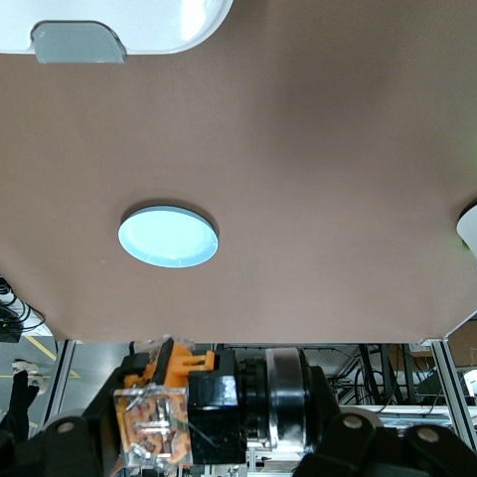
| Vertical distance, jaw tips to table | 38.9 cm. |
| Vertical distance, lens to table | 43.5 cm. |
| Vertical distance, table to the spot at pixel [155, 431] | 41.4 cm. |
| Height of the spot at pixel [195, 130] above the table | 0.0 cm. |
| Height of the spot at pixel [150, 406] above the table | 40.7 cm. |
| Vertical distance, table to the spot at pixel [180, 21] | 15.3 cm. |
